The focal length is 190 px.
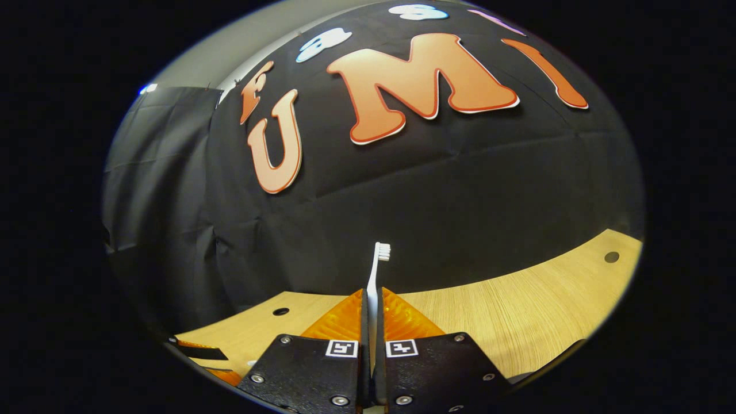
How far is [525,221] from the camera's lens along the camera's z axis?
238mm

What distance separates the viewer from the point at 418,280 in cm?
35.5

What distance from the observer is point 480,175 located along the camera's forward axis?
26.3 centimetres

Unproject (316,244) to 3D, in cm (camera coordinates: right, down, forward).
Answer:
(-13.3, 9.0, 44.0)

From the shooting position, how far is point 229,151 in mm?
585

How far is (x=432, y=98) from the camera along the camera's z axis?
262mm

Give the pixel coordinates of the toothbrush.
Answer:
(372, 287)

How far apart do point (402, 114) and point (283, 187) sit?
36.3 cm

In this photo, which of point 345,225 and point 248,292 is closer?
point 345,225

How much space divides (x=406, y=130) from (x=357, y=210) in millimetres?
202

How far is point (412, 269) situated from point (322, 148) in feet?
1.170

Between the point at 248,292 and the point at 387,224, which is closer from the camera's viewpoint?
the point at 387,224

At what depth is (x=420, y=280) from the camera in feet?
1.163

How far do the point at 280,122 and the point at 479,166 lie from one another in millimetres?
523

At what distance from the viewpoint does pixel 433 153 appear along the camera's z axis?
290mm

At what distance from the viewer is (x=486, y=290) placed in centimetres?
27.7

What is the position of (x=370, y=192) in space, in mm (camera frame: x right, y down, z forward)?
(1, -44, 355)

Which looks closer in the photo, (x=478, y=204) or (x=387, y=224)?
(x=478, y=204)
